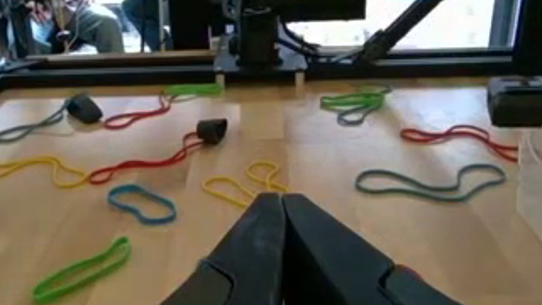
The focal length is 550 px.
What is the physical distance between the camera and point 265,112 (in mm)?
649

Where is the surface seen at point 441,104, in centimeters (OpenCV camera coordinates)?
(19.9, -5.8, 66.7)

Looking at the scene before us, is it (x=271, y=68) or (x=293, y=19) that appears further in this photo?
(x=293, y=19)

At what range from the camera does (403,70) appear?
757mm

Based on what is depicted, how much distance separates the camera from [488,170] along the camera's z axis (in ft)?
1.693

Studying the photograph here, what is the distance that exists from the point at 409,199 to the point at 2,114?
19.29 inches

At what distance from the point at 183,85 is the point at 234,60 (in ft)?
0.264

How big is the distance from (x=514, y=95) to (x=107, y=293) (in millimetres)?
286

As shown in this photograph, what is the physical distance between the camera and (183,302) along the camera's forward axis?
6.4 centimetres

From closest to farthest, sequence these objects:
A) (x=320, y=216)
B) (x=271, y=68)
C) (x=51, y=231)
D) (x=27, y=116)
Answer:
(x=320, y=216)
(x=51, y=231)
(x=27, y=116)
(x=271, y=68)

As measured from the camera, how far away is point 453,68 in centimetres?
76.1

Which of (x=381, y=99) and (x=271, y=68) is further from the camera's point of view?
(x=271, y=68)

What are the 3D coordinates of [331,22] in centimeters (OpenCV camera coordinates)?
(11.3, -25.0, 105.9)

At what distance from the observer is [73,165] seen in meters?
0.523

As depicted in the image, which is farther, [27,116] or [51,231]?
[27,116]

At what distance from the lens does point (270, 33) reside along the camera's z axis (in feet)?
2.387

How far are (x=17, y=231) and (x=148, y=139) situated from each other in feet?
0.619

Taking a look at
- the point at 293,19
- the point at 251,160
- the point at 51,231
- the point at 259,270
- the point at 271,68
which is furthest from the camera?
the point at 293,19

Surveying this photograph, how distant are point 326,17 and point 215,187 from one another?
66.4cm

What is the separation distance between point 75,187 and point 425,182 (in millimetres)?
311

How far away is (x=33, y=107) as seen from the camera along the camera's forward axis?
0.676m

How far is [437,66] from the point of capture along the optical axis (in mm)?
760

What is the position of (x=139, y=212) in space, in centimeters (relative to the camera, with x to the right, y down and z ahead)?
(-10.8, 4.9, 44.3)
